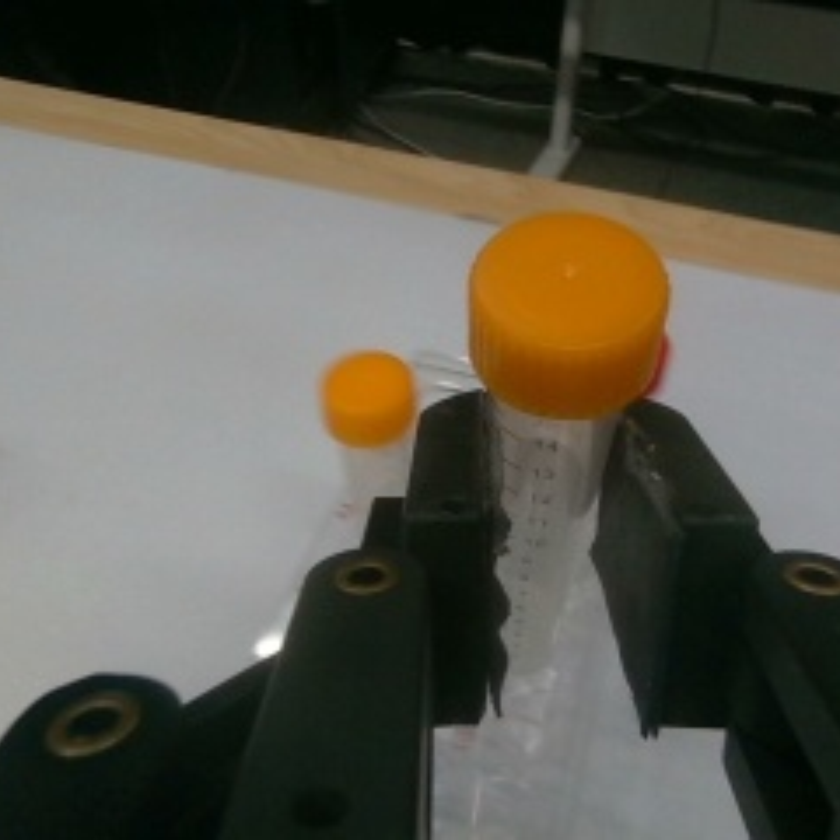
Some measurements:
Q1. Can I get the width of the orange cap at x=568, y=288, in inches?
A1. 0.6 inches.

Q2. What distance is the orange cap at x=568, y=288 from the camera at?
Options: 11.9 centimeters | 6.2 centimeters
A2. 6.2 centimeters

